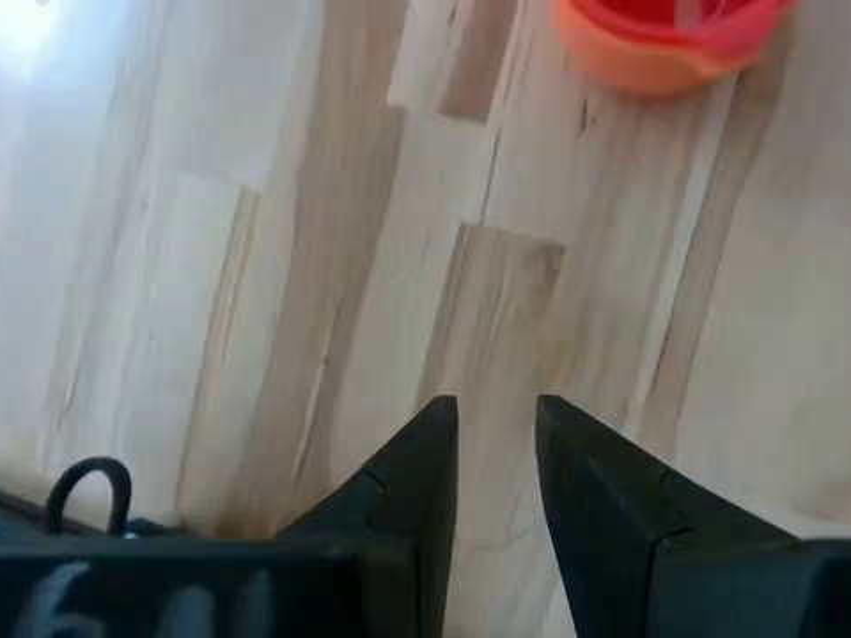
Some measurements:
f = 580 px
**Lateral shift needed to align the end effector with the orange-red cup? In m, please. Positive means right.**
+0.05

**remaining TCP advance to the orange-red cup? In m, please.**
0.09

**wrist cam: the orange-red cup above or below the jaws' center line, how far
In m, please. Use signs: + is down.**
-0.07

